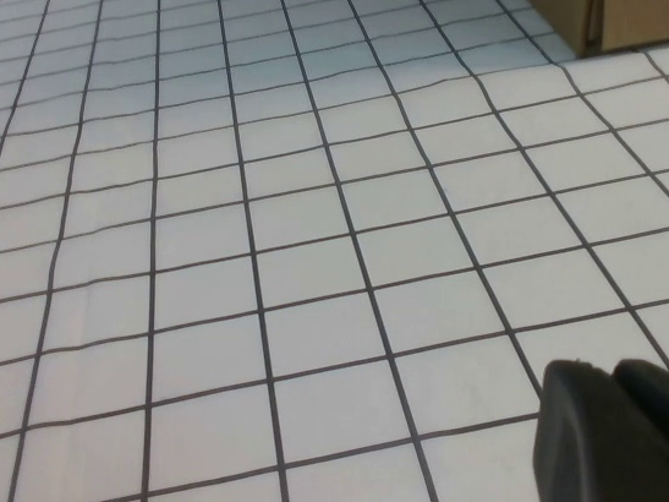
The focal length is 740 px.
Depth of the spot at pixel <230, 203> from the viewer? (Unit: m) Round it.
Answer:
Estimated at 0.38 m.
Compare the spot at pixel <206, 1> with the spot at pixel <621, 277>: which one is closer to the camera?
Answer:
The spot at pixel <621, 277>, I think.
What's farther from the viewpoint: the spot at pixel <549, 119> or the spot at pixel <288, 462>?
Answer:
That would be the spot at pixel <549, 119>.
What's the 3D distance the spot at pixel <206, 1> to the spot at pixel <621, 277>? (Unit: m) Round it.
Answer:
Approximately 0.42 m.
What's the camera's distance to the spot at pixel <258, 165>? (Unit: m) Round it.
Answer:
It's about 0.40 m away.
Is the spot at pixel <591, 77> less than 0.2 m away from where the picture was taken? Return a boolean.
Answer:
false
